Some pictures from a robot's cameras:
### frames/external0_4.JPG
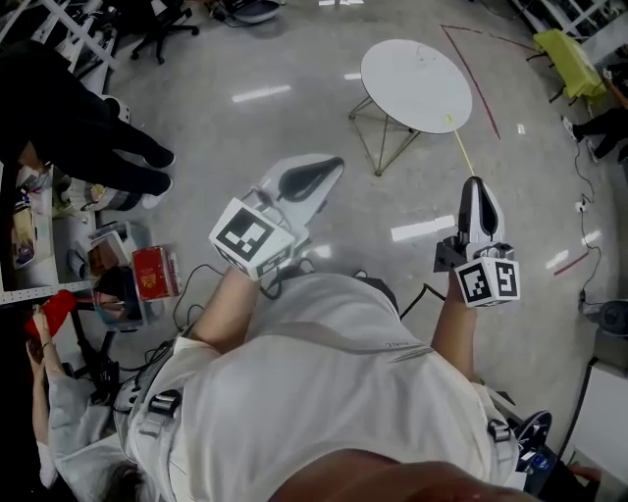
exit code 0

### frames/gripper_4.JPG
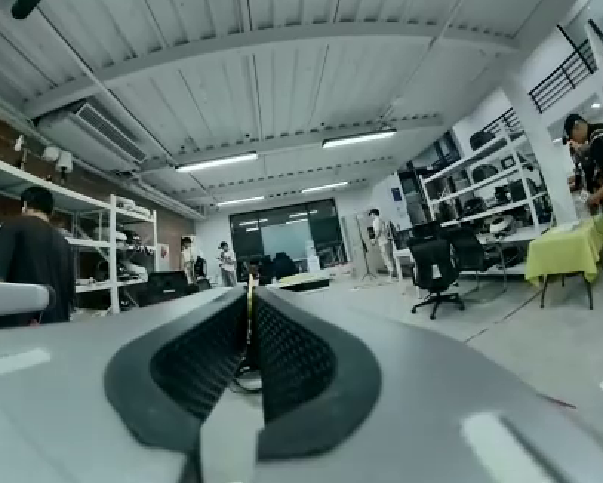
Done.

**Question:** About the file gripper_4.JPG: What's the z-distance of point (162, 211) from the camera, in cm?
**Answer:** 414 cm

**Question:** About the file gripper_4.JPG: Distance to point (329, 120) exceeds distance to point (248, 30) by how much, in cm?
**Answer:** 187 cm

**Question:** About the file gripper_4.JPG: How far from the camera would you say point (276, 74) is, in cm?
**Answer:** 191 cm

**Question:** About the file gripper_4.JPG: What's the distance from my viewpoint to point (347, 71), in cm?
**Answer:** 211 cm

